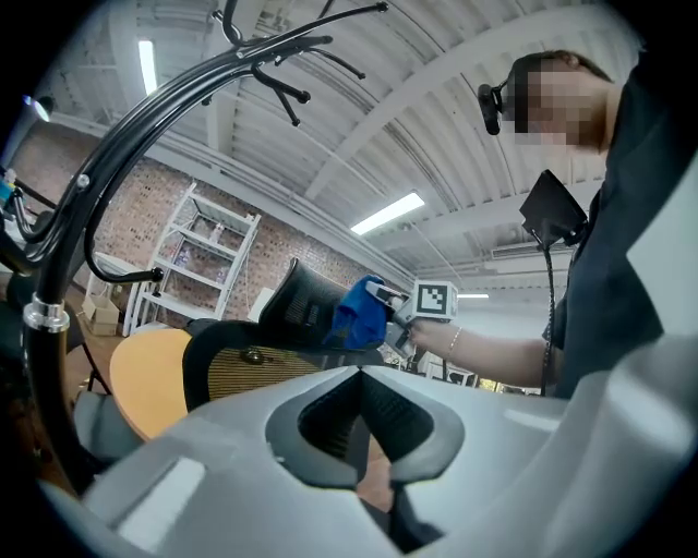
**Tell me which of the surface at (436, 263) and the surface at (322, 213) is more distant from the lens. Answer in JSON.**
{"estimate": "surface at (436, 263)"}

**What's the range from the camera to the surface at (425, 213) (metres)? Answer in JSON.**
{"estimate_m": 2.3}

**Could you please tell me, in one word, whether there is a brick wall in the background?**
Yes

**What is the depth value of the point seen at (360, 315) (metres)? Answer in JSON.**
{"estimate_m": 0.4}

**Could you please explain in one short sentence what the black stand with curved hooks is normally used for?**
It is normally used for hanging coats, hats and bags.

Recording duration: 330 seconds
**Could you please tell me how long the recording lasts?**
330 seconds

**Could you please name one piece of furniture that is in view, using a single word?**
Table

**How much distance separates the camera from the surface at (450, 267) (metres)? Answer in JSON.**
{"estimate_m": 2.8}

